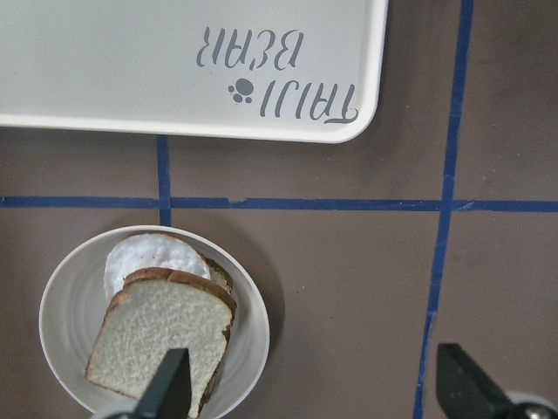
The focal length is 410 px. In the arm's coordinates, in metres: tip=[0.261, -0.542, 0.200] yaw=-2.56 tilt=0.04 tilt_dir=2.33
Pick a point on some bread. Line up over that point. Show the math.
Bread: at (166, 309)
Spot straight below the gripper: (292, 239)
Offset right in the picture ≈ -0.105 m
Offset up in the picture ≈ -0.045 m
Picture right, in the arm's axes = (cos(yaw), sin(yaw)) = (cos(-2.56), sin(-2.56)) = (-0.836, -0.549)
Picture up, in the arm's axes = (-sin(yaw), cos(yaw)) = (0.549, -0.836)
Move = offset right × picture right + offset up × picture up = -0.105 × (-0.836, -0.549) + (-0.045) × (0.549, -0.836) = (0.063, 0.095) m
Goal = tip + move = (0.261, -0.542) + (0.063, 0.095) = (0.324, -0.447) m
Length of the move = √(0.063² + 0.095²) = 0.114 m
Lined up before moving (within 0.02 m)? 0.114 ≥ 0.02, so no
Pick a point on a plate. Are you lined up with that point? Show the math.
Plate: at (74, 303)
Spot straight below the gripper: (292, 239)
Offset right in the picture ≈ -0.199 m
Offset up in the picture ≈ -0.053 m
Picture right, in the arm's axes = (cos(yaw), sin(yaw)) = (cos(-2.56), sin(-2.56)) = (-0.836, -0.549)
Picture up, in the arm's axes = (-sin(yaw), cos(yaw)) = (0.549, -0.836)
Move = offset right × picture right + offset up × picture up = -0.199 × (-0.836, -0.549) + (-0.053) × (0.549, -0.836) = (0.137, 0.154) m
Goal = tip + move = (0.261, -0.542) + (0.137, 0.154) = (0.398, -0.388) m
Length of the move = √(0.137² + 0.154²) = 0.206 m
Lined up (within 0.02 m)? 0.206 ≥ 0.02, so no
